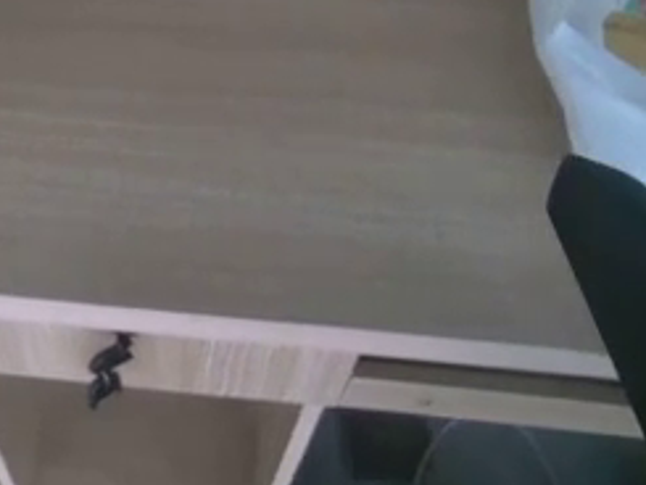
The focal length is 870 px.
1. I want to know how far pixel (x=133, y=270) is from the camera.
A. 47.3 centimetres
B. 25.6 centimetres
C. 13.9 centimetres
A. 47.3 centimetres
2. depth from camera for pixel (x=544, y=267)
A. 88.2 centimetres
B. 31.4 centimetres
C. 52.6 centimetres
C. 52.6 centimetres
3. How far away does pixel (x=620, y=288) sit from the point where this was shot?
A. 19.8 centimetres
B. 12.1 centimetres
B. 12.1 centimetres
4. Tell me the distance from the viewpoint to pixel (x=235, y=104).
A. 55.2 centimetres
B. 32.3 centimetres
A. 55.2 centimetres
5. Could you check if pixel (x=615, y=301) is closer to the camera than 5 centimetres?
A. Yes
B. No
B. No
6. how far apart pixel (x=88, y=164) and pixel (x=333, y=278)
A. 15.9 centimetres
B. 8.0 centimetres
A. 15.9 centimetres
